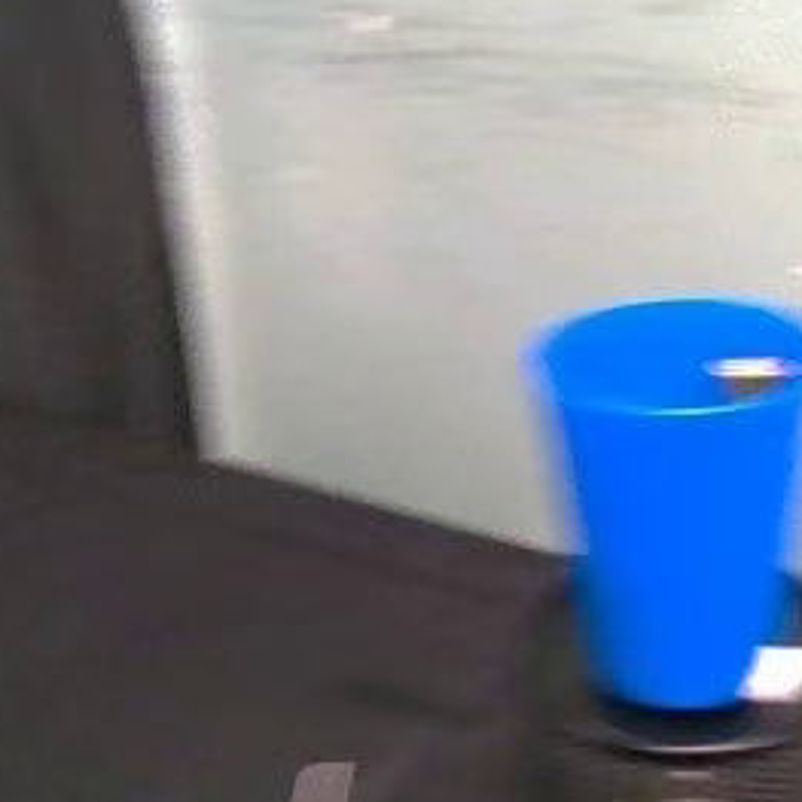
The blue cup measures 5.1 cm across.
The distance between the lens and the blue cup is 29.0 cm.
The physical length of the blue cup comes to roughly 9.5 cm.
